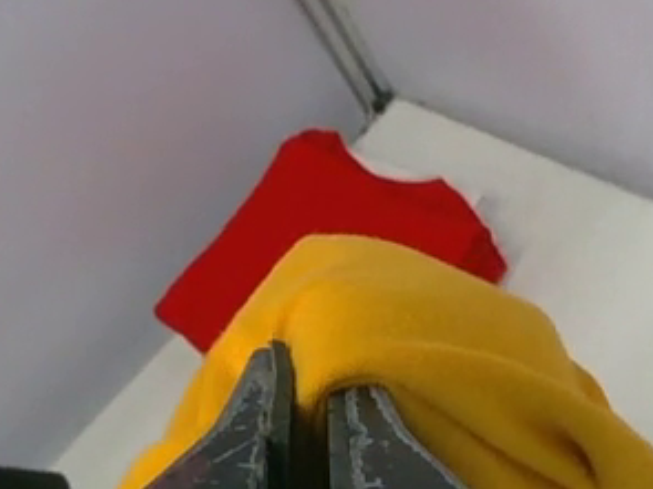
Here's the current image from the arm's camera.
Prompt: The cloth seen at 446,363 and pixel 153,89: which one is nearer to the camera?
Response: Going with the cloth seen at 446,363.

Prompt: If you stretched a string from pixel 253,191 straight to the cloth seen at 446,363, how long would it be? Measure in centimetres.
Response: About 77.4 cm.

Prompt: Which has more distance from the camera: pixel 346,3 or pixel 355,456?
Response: Pixel 346,3 is deeper.

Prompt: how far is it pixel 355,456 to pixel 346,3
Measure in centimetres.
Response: About 85.4 cm, straight-line.

